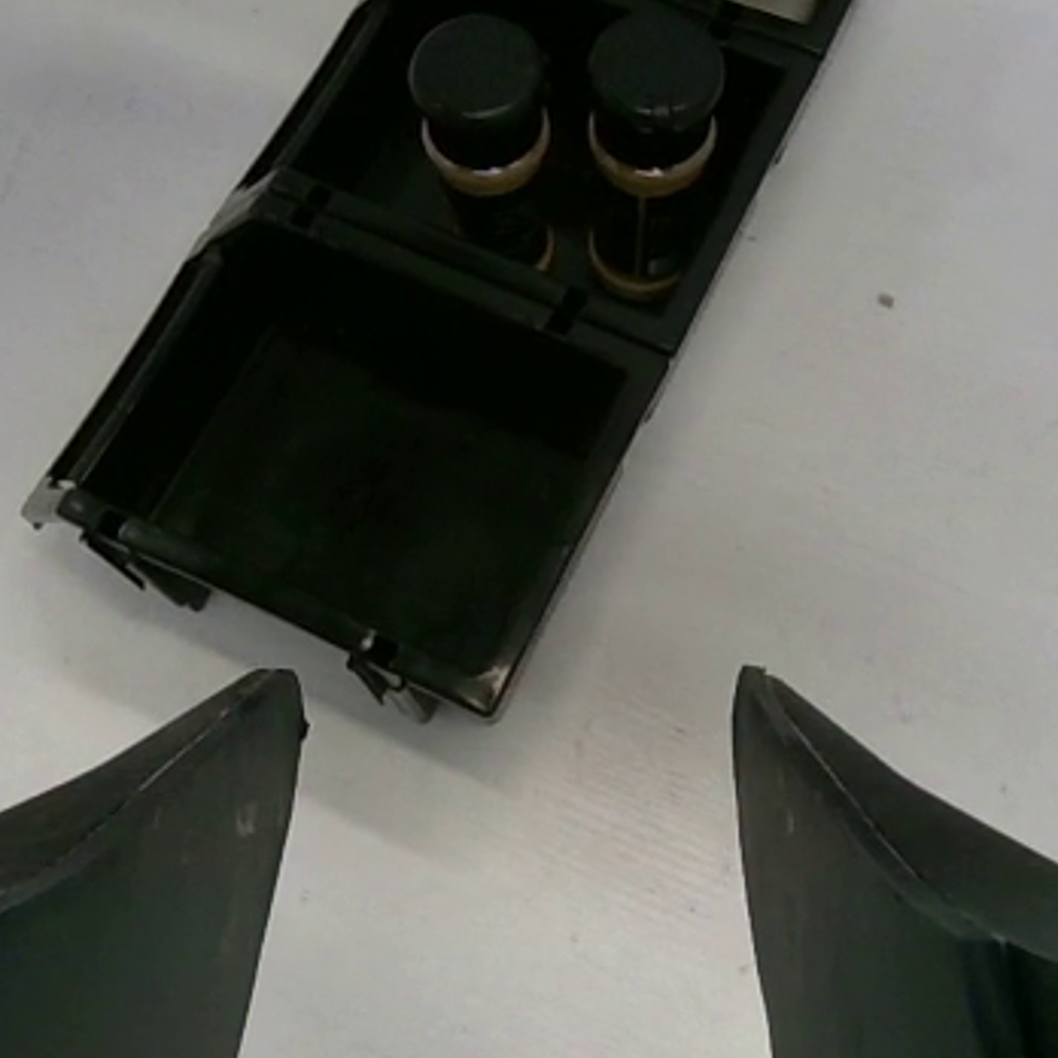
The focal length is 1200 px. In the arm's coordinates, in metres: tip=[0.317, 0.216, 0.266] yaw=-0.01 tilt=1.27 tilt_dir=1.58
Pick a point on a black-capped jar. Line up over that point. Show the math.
Black-capped jar: at (478, 80)
Spot straight below the gripper: (569, 910)
Gap right in the picture ≈ -0.026 m
Gap up in the picture ≈ 0.225 m
Picture right, in the arm's axes = (cos(yaw), sin(yaw)) = (cos(-0.01), sin(-0.01)) = (1.000, -0.010)
Picture up, in the arm's axes = (-sin(yaw), cos(yaw)) = (0.010, 1.000)
Move = gap right × picture right + gap up × picture up = -0.026 × (1.000, -0.010) + 0.225 × (0.010, 1.000) = (-0.024, 0.225) m
New position = tip + move = (0.317, 0.216) + (-0.024, 0.225) = (0.293, 0.441) m
Distance to move = √((-0.024)² + 0.225²) = 0.226 m
Lined up before moving (within 0.02 m)? 0.226 ≥ 0.02, so no
